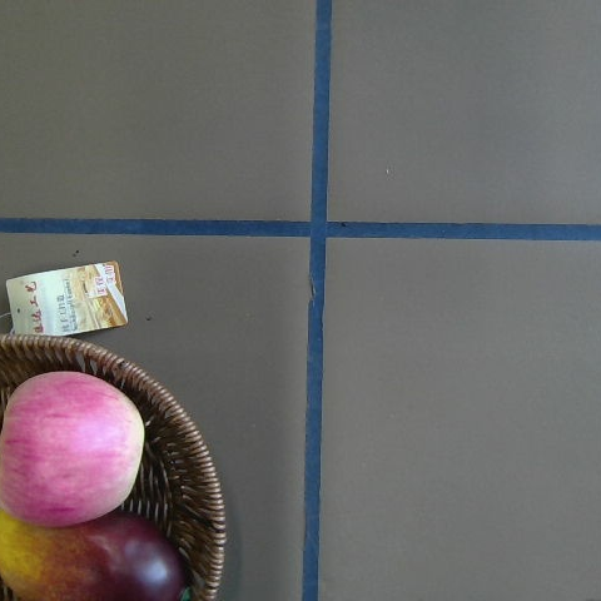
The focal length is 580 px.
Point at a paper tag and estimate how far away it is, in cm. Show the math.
Location: (68, 301)
Edges: (10, 311), (121, 292)
Size in pixels = √((121 - 10)² + (311 - 292)²) = 113 px
Physical size ≈ 7.1 cm
Distance from the camera = focal length × physical size / size in pixels = 580 × 7.1 / 113 = 36.4 cm
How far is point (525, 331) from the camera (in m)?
0.367
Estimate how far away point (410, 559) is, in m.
0.372
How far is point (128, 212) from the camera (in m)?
0.378
